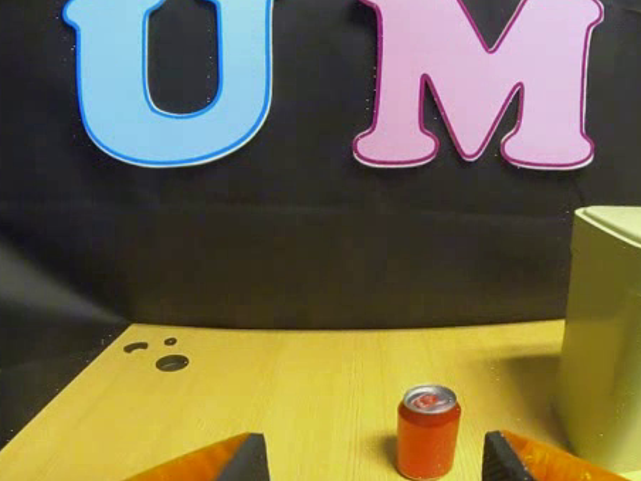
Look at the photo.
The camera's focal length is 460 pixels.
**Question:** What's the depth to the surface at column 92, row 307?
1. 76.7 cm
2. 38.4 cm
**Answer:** 1

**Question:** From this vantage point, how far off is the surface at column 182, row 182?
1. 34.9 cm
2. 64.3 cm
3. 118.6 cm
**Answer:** 2

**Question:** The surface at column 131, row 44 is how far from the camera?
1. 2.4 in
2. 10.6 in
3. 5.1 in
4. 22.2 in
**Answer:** 4

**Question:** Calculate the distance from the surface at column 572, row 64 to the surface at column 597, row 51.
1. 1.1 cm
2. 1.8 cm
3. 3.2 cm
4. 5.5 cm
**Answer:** 4

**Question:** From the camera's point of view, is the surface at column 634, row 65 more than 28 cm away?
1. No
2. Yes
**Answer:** 2

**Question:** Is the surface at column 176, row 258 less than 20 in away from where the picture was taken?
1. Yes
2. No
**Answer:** 2

